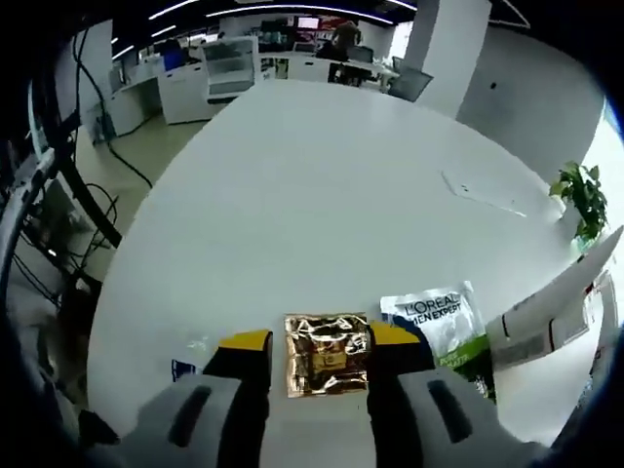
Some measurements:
Input: Taking depth into account, what's the distance between the gold sachet near (327, 354) and the point at (326, 262)?
Output: Roughly 7.9 centimeters
Input: Hey, which is nearer the camera, the gold sachet near (327, 354) or the point at (326, 262)?
Output: The gold sachet near (327, 354)
Input: Distance from the point at (468, 261) to the point at (313, 379)?
Output: Roughly 21.2 centimeters
